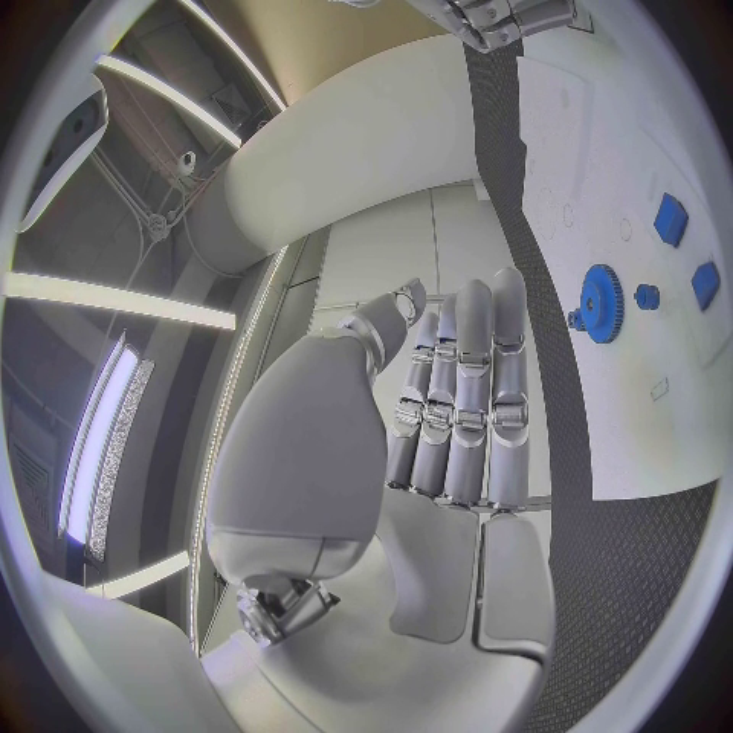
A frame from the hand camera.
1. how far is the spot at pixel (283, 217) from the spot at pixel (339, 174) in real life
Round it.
Approx. 0.5 m
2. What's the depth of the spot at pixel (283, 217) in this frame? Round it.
Approx. 1.3 m
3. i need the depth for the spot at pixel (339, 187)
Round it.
Approx. 1.1 m
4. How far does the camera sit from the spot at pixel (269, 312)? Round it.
Approx. 1.8 m
